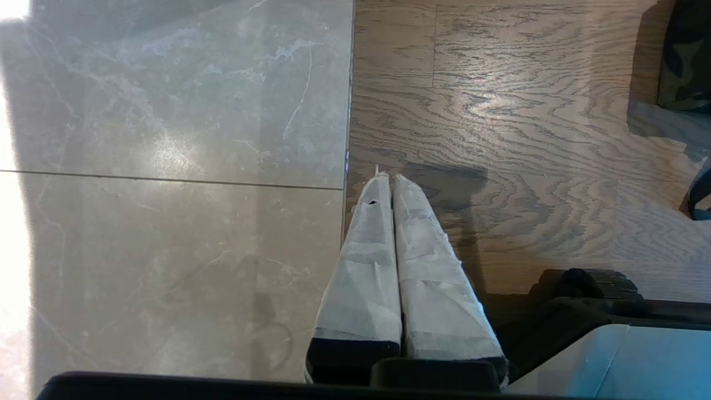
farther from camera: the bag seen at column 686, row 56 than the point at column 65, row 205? No.
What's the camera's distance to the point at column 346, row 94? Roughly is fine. 57 cm.
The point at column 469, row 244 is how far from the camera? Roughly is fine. 58 cm.
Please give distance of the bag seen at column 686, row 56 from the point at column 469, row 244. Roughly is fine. 40 cm.
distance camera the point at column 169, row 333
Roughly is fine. 61 cm.
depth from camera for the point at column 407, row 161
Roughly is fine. 57 cm.
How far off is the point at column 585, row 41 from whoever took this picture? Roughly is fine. 55 cm.
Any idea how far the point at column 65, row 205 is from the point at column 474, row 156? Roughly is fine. 69 cm.
